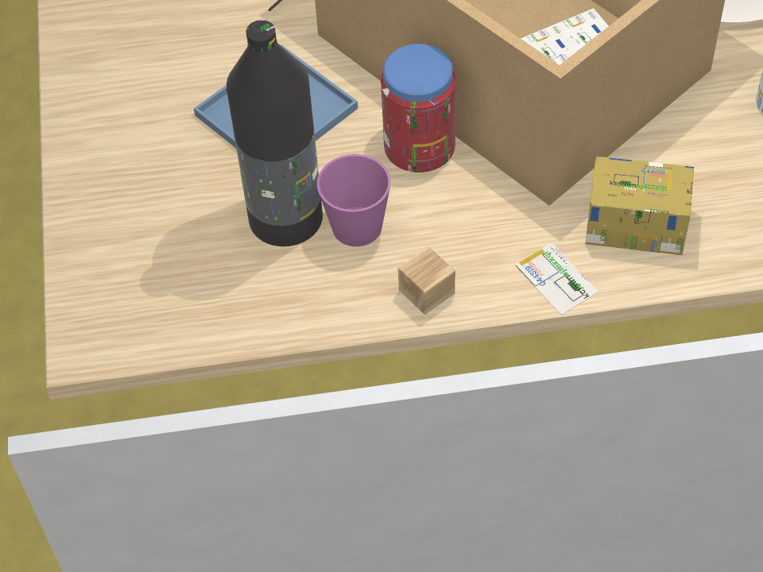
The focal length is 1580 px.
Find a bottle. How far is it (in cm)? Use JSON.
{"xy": [275, 140], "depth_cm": 168.2}
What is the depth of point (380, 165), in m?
1.797
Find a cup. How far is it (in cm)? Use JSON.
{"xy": [354, 192], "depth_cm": 184.6}
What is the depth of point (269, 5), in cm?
206.4
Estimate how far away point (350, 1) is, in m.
1.915
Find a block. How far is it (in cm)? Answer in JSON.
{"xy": [427, 280], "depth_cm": 174.7}
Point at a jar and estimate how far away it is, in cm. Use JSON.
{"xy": [418, 107], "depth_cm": 179.2}
